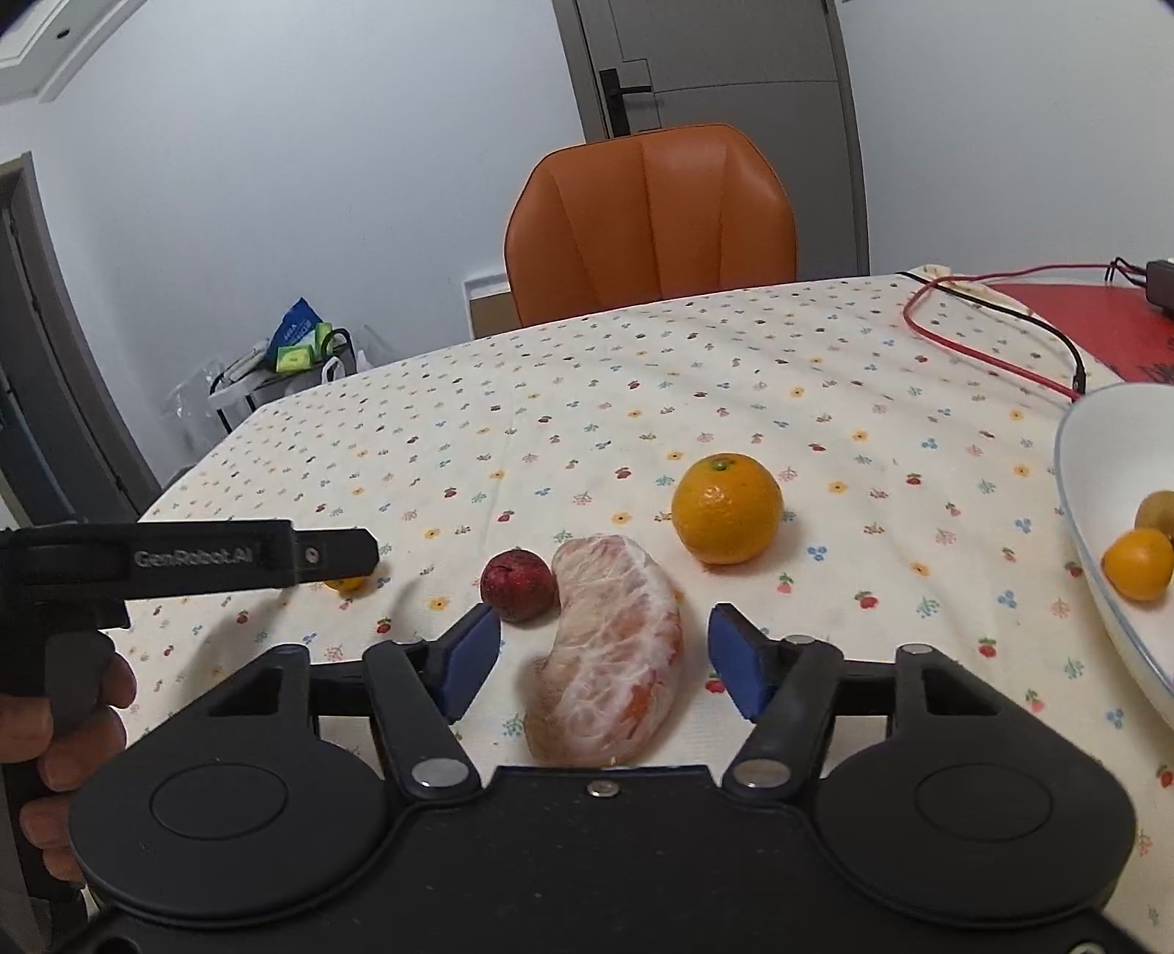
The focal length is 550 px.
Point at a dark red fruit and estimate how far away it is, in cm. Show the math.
Position in the image: (516, 585)
Opposite edges: (497, 555), (538, 619)
Size in the image = √((538 - 497)² + (619 - 555)²) = 76 px
True size ≈ 2.7 cm
Distance from the camera = focal length × true size / size in the image = 550 × 2.7 / 76 = 19.5 cm
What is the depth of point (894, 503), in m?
0.197
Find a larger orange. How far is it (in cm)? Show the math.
Position in the image: (727, 508)
Opposite edges: (687, 549), (767, 469)
Size in the image = √((767 - 687)² + (549 - 469)²) = 113 px
True size ≈ 3.9 cm
Distance from the camera = focal length × true size / size in the image = 550 × 3.9 / 113 = 19.0 cm
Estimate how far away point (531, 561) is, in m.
0.192
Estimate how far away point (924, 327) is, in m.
0.322
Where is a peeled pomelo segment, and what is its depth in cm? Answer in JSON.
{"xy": [611, 654], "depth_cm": 15.0}
